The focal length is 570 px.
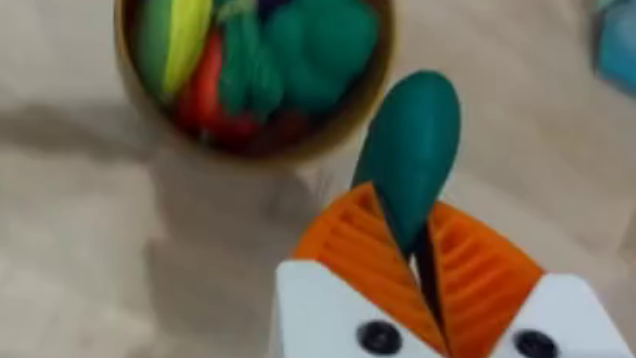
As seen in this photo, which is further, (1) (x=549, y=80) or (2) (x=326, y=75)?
(1) (x=549, y=80)

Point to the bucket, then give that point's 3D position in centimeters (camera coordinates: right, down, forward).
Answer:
(256, 42), at (-3.2, -7.1, 29.8)

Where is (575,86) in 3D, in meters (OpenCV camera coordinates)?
(0.199, -0.071, 0.473)

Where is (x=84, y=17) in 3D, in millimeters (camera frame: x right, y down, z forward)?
(-144, -100, 344)

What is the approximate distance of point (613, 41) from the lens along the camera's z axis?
1.556 ft

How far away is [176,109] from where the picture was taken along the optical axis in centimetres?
31.7

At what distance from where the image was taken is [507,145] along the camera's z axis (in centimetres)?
44.7

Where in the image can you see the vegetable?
(410, 150)

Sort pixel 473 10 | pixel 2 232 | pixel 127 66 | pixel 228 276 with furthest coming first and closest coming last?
1. pixel 473 10
2. pixel 228 276
3. pixel 2 232
4. pixel 127 66

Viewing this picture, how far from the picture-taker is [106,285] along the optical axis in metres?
0.338

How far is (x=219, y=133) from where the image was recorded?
0.320m

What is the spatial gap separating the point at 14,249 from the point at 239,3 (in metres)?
0.194

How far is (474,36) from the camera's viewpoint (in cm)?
44.2

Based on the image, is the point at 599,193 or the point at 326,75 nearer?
the point at 326,75

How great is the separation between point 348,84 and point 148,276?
17.0 centimetres

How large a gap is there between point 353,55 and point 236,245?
14.9 centimetres

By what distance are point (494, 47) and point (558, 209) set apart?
0.133 m

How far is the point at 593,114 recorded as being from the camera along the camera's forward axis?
1.565 feet

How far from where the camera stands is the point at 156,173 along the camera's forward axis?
35.4 cm
